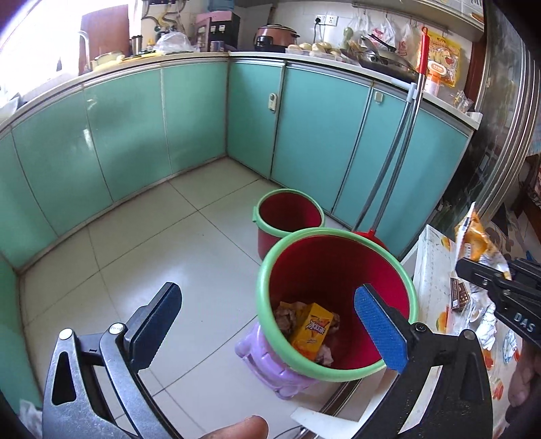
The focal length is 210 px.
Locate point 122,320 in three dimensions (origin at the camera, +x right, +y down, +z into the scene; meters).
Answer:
(-0.541, 0.370, 0.575)

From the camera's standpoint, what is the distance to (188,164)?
1.234m

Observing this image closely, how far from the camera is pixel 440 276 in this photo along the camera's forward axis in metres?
0.316

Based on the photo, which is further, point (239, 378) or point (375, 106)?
point (375, 106)

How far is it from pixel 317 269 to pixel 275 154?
33.78 inches

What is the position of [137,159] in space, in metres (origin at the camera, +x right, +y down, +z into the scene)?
(-0.695, -0.336, 0.929)

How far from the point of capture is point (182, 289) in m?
0.719

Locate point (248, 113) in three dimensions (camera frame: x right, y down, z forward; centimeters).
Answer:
(-10.5, -62.2, 108.0)

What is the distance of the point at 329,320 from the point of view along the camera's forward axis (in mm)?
371

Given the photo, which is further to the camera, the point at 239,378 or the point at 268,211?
the point at 268,211

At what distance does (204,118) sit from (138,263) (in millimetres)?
899

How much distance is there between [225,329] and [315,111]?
0.950 m

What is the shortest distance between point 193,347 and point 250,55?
1328 millimetres

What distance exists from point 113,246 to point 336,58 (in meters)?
1.376

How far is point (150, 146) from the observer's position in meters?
0.950

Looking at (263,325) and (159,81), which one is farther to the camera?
(159,81)

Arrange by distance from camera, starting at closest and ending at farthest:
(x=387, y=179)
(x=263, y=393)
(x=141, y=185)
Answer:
(x=263, y=393) → (x=387, y=179) → (x=141, y=185)

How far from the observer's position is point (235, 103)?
110.4cm

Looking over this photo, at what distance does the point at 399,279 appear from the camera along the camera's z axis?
281 mm

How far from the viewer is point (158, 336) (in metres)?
0.076

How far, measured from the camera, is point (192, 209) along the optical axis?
1033 millimetres

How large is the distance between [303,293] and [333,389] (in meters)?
0.414

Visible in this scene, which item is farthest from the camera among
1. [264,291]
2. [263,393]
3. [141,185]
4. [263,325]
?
[141,185]
